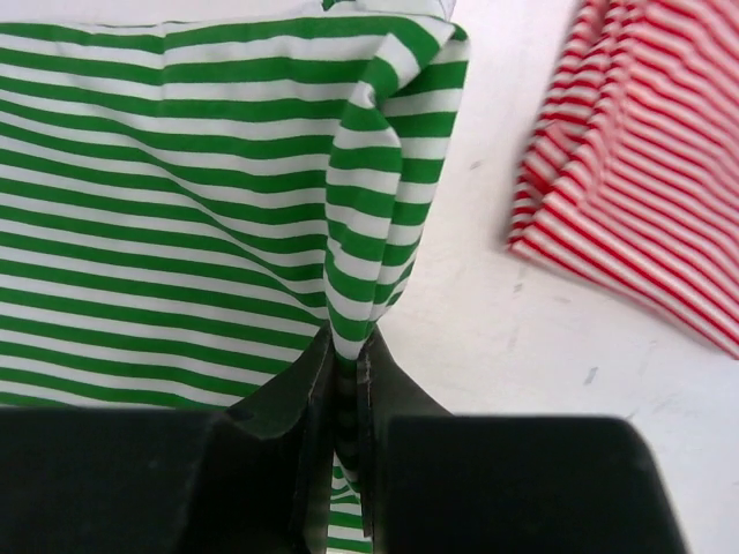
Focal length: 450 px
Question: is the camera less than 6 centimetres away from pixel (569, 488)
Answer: yes

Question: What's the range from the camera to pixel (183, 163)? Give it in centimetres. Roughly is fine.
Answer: That's 18 centimetres.

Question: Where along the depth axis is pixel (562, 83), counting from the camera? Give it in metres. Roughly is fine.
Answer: Roughly 0.25 metres.

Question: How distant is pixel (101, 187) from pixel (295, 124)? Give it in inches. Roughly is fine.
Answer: Somewhere around 3 inches.

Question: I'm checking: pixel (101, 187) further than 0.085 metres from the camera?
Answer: yes

